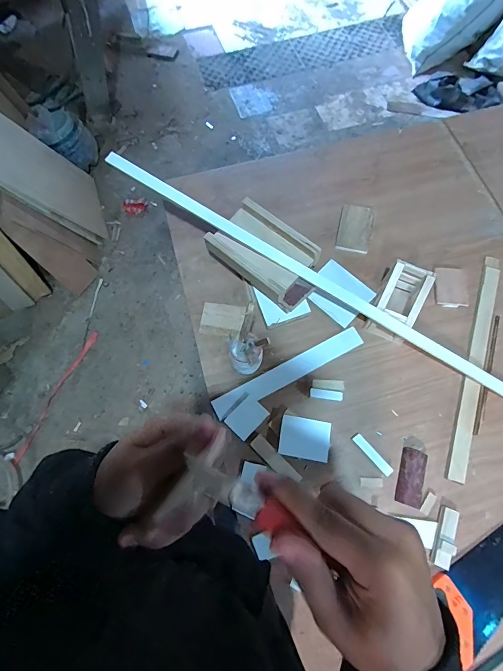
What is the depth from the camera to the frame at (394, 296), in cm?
73.1
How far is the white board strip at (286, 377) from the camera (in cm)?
74.0
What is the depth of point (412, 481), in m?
0.65
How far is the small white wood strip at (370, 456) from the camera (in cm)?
67.5
